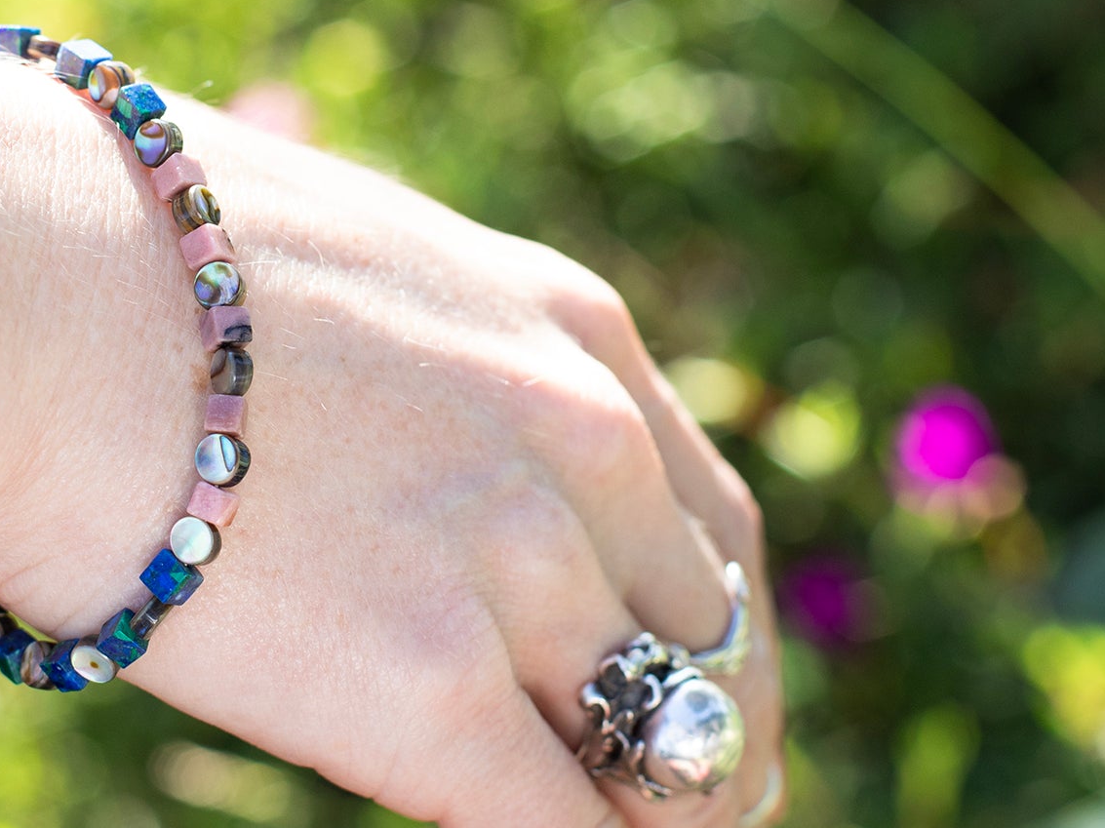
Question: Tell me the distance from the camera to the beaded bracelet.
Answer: roughly 25.6 centimetres

